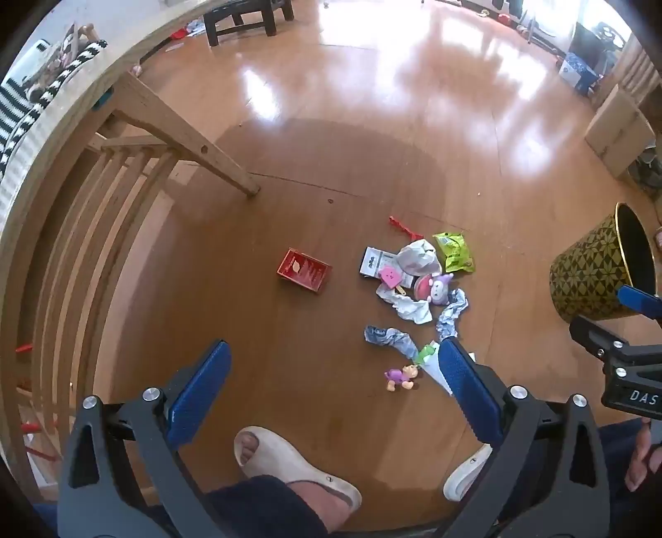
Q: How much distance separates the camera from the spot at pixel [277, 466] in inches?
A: About 12.9 inches.
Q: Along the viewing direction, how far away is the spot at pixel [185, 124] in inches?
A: About 11.0 inches.
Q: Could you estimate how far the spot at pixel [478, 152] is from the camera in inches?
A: About 22.4 inches.
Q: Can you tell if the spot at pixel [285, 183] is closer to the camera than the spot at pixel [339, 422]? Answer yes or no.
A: No.
